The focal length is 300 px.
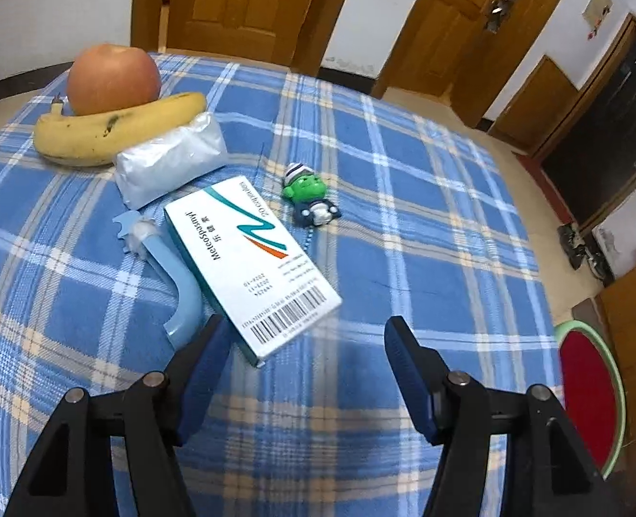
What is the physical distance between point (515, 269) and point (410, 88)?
6.944 ft

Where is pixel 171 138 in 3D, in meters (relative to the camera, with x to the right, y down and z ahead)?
(-0.084, -0.068, 0.145)

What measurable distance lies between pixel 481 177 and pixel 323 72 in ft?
4.63

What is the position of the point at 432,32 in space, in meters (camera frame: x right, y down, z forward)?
(0.777, -1.488, 1.432)

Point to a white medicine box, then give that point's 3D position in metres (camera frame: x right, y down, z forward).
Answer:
[252,263], at (-0.030, 0.002, 0.134)

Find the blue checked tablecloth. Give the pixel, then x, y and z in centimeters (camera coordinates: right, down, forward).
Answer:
(411, 195), at (7.6, -5.0, 22.8)

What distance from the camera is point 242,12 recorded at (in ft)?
3.78

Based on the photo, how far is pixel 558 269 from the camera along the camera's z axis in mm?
1334

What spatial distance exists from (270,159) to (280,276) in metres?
0.10

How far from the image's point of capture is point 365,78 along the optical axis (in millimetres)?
1436

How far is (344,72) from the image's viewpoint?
1.38 m

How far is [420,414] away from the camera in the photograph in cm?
7.6

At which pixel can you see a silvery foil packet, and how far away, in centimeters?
[170, 161], 14.6 centimeters

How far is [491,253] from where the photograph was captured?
22.6 cm

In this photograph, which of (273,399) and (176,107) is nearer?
(273,399)

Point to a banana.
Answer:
(117, 128)

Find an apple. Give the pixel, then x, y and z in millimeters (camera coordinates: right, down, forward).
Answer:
(112, 80), at (-135, -116, 133)

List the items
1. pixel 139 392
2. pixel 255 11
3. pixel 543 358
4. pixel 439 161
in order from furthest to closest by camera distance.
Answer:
pixel 255 11
pixel 439 161
pixel 543 358
pixel 139 392

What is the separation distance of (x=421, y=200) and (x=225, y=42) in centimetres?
169.9

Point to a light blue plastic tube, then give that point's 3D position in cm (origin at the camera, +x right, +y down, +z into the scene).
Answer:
(188, 293), at (-5.7, 1.6, 12.0)

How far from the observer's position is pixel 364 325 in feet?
0.52

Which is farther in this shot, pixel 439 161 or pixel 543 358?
pixel 439 161

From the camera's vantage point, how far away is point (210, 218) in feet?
0.45
